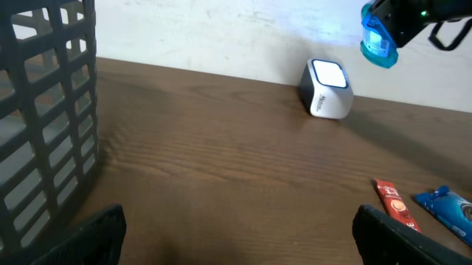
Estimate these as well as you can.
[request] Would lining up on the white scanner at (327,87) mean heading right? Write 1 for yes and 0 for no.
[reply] 1
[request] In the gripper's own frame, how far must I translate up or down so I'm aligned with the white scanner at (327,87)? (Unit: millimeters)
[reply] It's 57 millimeters down.
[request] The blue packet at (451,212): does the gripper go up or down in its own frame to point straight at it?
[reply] It's down.
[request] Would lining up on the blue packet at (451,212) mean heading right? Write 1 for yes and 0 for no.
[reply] 1
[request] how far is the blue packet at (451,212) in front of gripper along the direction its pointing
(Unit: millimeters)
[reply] It's 161 millimeters.
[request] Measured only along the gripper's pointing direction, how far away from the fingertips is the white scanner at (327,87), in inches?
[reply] 15.7 inches or so.
